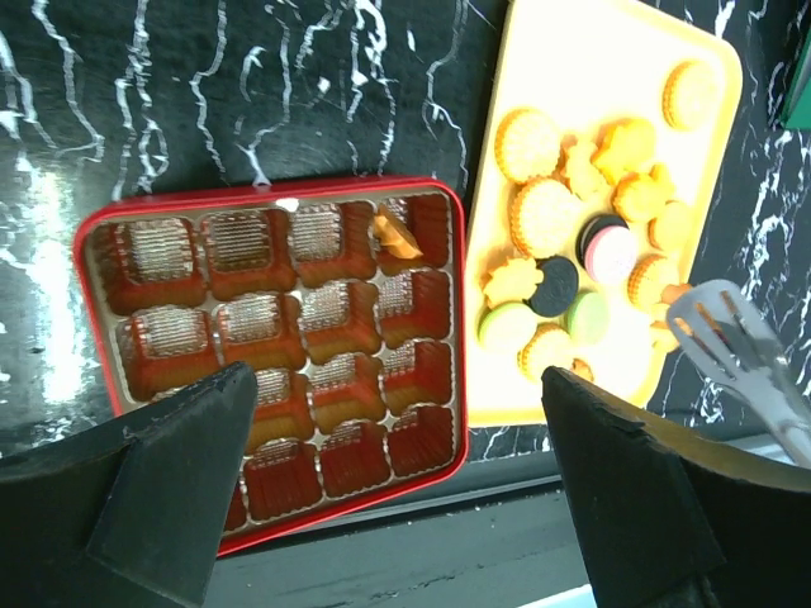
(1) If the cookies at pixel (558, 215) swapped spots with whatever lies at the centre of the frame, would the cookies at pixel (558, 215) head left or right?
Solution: left
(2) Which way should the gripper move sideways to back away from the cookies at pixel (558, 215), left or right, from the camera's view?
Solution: left
